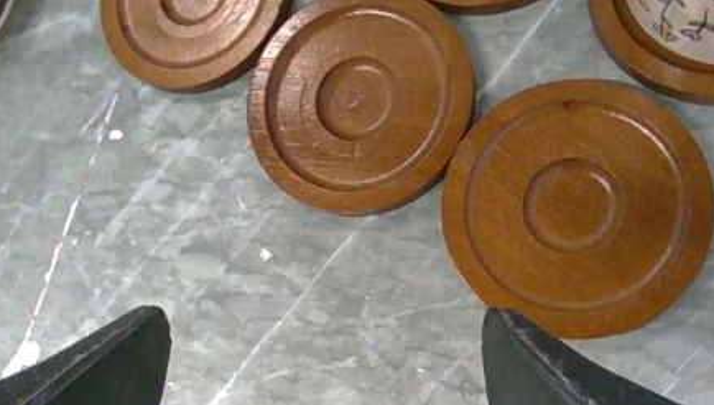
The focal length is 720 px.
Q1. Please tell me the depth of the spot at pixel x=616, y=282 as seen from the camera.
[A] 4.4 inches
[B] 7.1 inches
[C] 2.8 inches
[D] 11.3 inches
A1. D

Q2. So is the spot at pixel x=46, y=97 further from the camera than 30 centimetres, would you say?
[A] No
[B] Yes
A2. B

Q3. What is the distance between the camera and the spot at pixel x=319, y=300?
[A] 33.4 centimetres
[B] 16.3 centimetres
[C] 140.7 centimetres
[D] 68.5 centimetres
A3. A

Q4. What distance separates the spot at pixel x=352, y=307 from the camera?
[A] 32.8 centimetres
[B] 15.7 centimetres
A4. A

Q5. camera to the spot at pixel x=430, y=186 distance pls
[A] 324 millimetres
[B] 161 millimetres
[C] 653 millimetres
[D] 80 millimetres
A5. A

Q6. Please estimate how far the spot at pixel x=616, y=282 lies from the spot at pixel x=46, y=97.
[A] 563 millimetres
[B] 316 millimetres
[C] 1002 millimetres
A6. B

